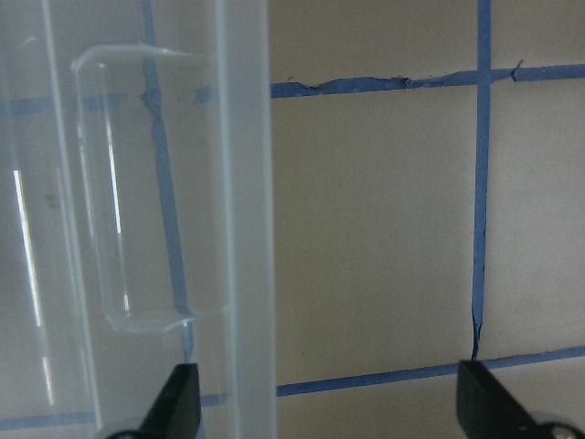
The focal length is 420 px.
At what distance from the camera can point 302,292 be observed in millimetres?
335

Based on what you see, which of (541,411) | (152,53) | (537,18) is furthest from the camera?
(541,411)

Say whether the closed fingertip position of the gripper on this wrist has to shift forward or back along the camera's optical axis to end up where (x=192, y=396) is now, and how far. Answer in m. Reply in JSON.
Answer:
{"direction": "back", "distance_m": 0.023}

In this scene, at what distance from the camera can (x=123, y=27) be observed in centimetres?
28.1

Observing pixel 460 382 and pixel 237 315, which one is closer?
pixel 460 382

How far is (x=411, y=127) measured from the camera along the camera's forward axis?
1.036 feet

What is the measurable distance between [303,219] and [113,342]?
0.176 m

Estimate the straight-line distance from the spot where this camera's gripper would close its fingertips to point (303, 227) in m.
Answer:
0.172

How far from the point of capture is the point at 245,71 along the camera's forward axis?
29.5 cm

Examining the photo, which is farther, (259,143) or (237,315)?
(237,315)

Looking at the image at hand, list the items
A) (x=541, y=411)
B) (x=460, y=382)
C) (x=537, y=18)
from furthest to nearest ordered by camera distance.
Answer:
1. (x=541, y=411)
2. (x=537, y=18)
3. (x=460, y=382)

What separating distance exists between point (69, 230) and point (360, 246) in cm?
21.7

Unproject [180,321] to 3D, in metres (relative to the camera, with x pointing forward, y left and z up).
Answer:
(0.330, 0.092, -0.082)

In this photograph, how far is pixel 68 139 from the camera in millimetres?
293

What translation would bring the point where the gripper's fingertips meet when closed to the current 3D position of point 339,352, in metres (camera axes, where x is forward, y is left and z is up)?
(0.190, -0.024, -0.052)

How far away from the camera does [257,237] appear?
1.056 ft

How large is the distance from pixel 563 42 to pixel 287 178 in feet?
0.754

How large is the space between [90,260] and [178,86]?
14.3cm

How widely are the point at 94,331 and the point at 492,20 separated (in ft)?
1.234

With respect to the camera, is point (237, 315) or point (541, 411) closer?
point (237, 315)

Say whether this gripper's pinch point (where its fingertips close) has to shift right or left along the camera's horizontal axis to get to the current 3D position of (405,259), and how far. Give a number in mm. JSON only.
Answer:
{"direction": "right", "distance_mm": 75}

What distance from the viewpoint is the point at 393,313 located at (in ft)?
1.140

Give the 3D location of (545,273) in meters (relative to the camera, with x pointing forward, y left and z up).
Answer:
(0.354, -0.208, -0.047)

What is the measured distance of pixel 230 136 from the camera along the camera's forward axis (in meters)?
0.304

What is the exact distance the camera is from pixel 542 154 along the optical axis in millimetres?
331

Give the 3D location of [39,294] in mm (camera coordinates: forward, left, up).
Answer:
(313, 192, -58)

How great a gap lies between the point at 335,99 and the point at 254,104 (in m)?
0.059
